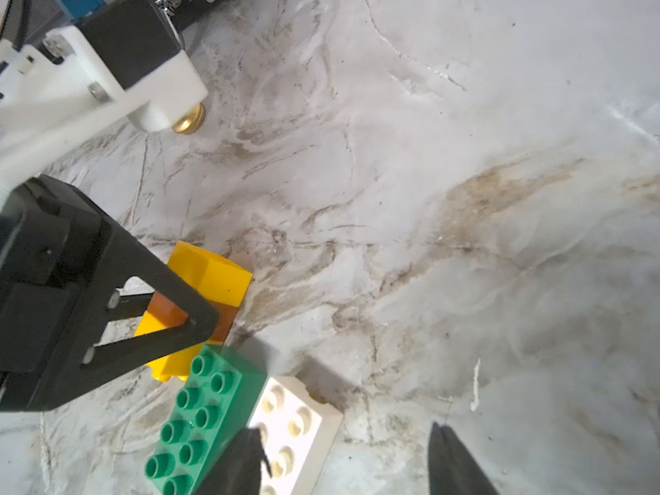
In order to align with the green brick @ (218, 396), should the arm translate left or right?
left

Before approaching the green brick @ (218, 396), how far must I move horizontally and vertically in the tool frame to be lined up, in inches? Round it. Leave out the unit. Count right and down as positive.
(-2, 3)

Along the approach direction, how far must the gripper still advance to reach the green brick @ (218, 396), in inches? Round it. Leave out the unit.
3

